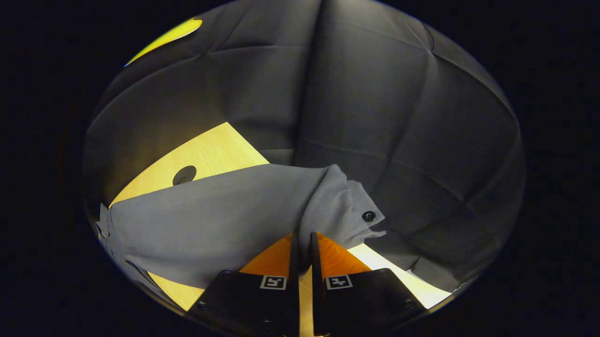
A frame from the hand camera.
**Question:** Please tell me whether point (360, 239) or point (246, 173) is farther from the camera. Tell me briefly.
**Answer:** Point (246, 173) lies farther out.

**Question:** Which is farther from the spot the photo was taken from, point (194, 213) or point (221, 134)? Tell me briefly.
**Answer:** Point (221, 134), I'd say.

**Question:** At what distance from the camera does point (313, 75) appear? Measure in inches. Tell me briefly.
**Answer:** Point (313, 75) sits about 12.2 inches away.

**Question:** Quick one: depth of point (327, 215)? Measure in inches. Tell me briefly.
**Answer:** About 6.4 inches from the camera.

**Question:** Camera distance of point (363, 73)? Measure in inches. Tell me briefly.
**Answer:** Maybe 9.8 inches.

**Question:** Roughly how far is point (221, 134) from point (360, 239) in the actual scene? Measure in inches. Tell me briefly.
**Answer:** roughly 14.2 inches

